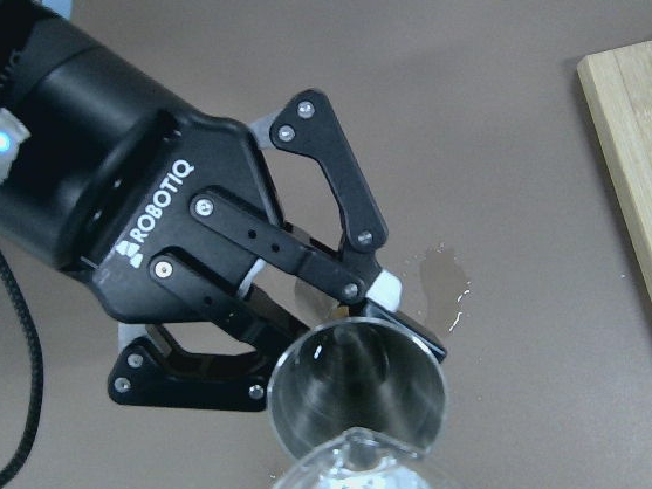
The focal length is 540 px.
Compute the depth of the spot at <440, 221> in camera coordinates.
around 38.4 cm

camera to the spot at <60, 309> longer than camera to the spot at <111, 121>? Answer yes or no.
yes

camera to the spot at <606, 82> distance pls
around 37.3 cm

